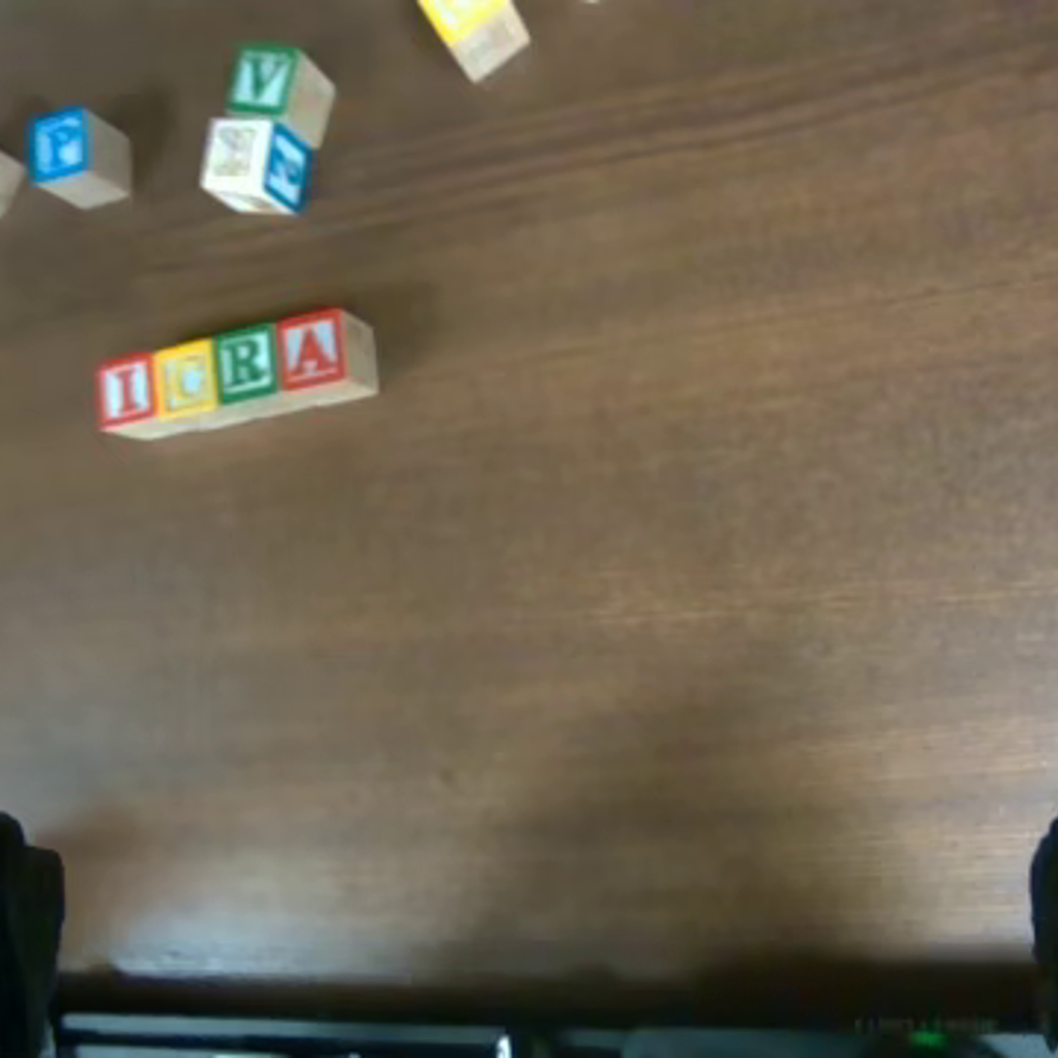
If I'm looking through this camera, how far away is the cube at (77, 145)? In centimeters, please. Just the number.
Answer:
42.8
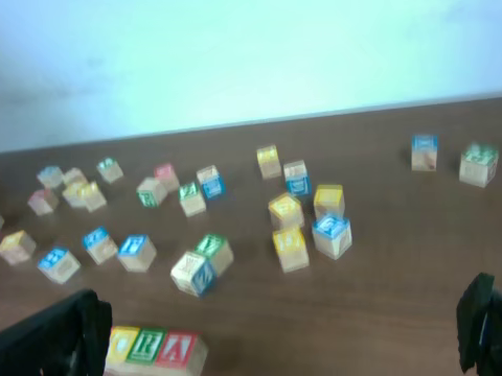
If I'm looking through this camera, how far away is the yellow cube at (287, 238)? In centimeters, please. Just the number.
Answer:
36.4
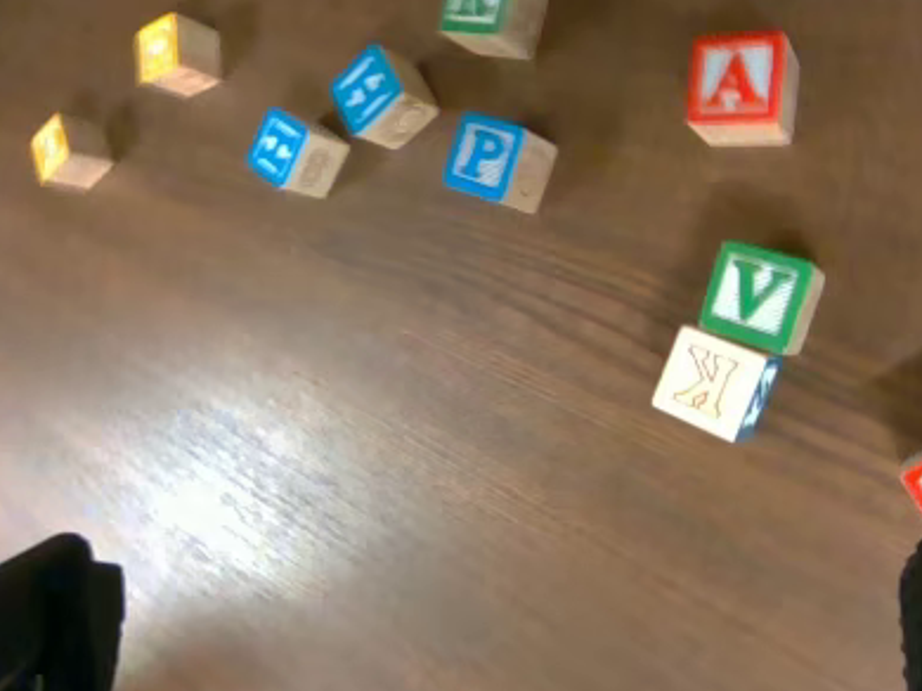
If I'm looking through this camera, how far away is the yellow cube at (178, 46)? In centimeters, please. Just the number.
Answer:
40.7
